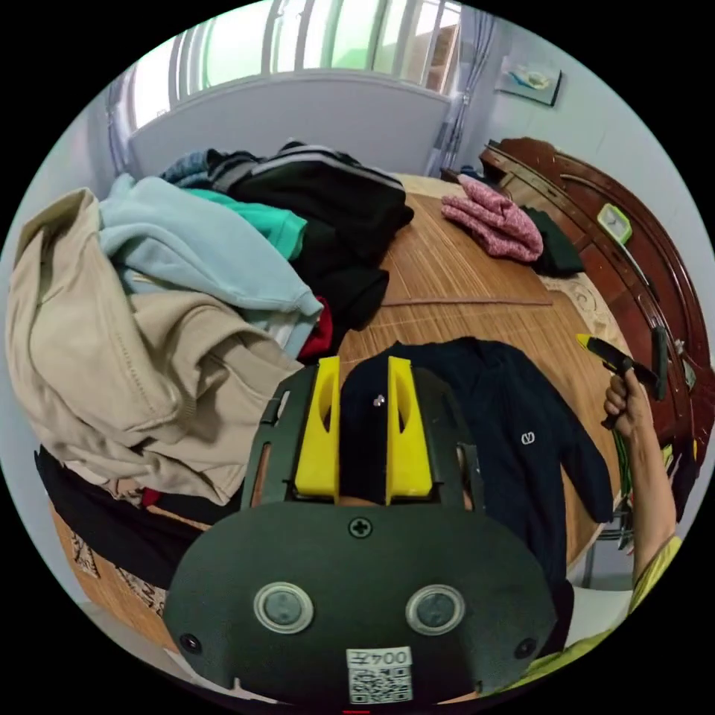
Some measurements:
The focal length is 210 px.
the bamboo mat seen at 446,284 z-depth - 577 mm
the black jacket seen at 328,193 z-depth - 356 mm
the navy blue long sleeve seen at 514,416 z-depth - 395 mm
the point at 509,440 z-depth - 383 mm
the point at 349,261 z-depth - 418 mm
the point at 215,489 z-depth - 249 mm
